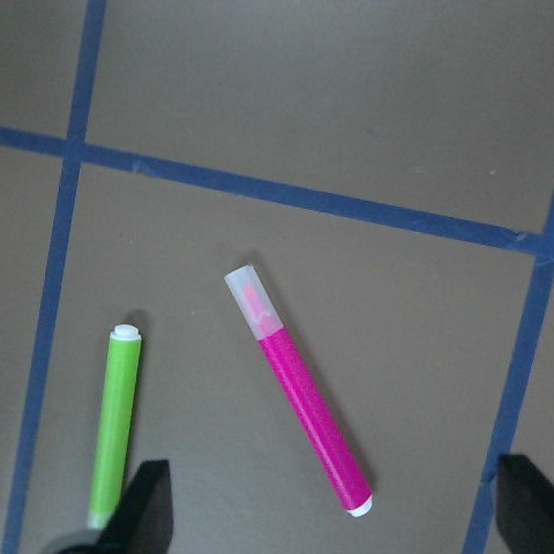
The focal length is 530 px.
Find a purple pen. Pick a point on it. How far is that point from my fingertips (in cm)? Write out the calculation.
Where the fingertips would meet: pixel (331, 474), depth ~ 16.0 cm
Purple pen: pixel (343, 472), depth ~ 25.4 cm
Forward = object depth - fingertip depth = 25.4 - 16.0 = 9.4 cm
Right of the fingertips ~ 1.2 cm
Down from the fingertips ~ 3.5 cm
Total distance = sqrt(forward**2 + right**2 + down**2) = sqrt(9.4**2 + 1.2**2 + 3.5**2) = 10.1 cm
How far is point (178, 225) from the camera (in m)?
0.269
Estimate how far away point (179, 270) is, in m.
0.270
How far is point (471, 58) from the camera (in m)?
0.243
